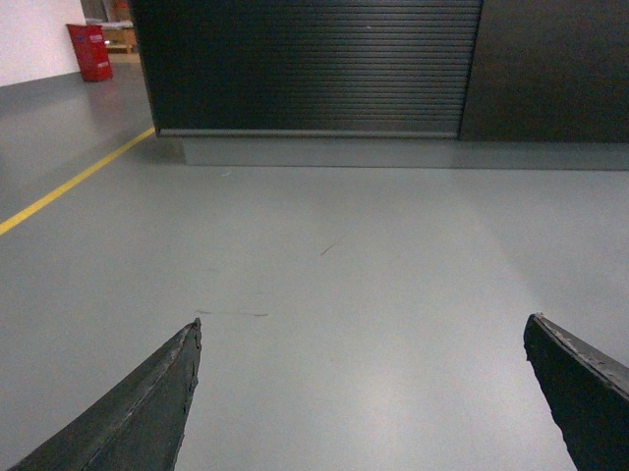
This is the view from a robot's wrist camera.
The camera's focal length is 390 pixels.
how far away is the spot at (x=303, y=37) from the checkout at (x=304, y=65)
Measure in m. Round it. 0.1
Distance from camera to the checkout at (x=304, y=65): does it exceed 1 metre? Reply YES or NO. YES
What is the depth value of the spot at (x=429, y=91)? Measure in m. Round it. 1.6
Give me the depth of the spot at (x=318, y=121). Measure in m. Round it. 1.6
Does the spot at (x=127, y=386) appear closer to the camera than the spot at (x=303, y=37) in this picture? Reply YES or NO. YES
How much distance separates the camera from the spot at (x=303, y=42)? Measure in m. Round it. 1.5
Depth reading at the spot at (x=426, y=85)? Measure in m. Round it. 1.6
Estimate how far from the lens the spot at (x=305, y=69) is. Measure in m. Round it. 1.5
